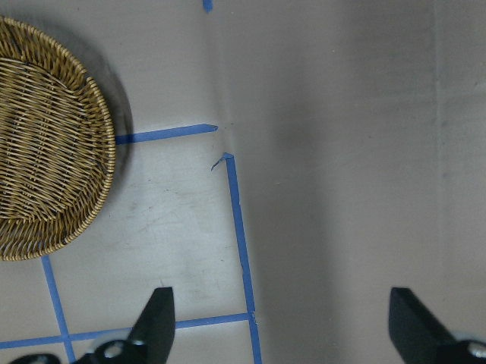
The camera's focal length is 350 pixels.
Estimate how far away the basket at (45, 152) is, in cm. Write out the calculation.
Actual span: about 20.8 cm
Edges: (58, 42), (58, 249)
Span in pixels = 249 - 42 = 207 px
Distance from the camera = focal length * actual span / span in pixels = 350 * 20.8 / 207 = 35.2 cm
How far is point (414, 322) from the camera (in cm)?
12.2
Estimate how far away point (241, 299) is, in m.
0.43
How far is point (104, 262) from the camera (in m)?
0.42
